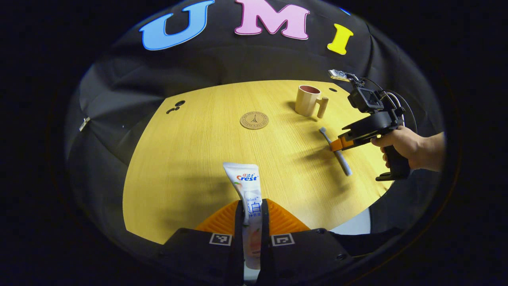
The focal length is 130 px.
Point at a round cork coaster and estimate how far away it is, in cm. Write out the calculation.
Position in the image: (254, 120)
Opposite edges: (239, 120), (268, 120)
Span in the image = 268 - 239 = 29 px
Physical span: about 8.7 cm
Distance = focal length * physical span / span in the image = 130 * 8.7 / 29 = 39.0 cm
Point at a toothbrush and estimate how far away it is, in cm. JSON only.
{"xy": [337, 153], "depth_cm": 28.3}
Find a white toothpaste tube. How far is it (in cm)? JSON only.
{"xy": [246, 184], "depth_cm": 12.9}
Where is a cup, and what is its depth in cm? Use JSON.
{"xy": [307, 100], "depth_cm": 34.1}
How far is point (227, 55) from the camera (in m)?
0.418
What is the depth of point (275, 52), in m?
0.436
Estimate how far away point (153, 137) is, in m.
0.339
